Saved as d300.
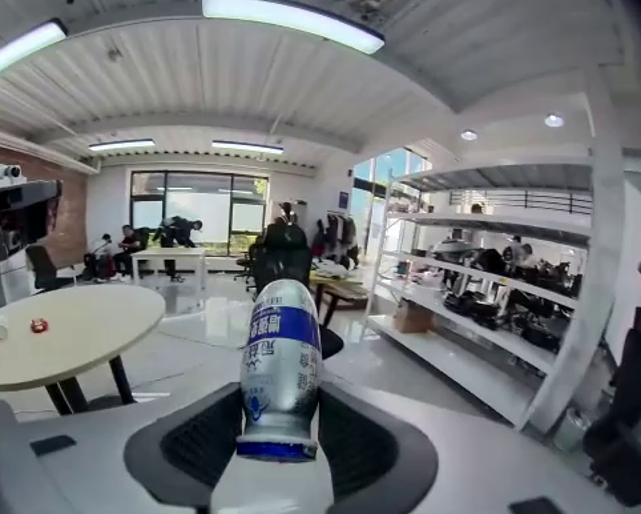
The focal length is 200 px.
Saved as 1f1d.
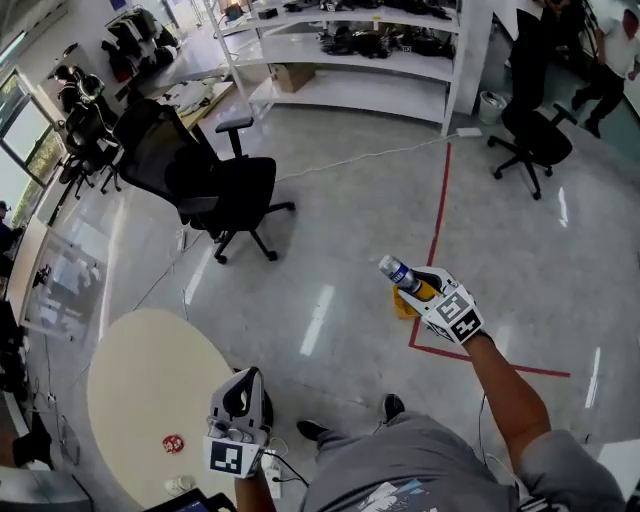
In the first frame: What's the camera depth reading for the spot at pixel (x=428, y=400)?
4.8 feet
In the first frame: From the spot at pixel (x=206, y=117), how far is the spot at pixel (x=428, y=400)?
14.9 feet
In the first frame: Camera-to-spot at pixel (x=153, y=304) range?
2.5 feet
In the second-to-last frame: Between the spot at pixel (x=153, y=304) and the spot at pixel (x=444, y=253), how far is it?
8.2 feet
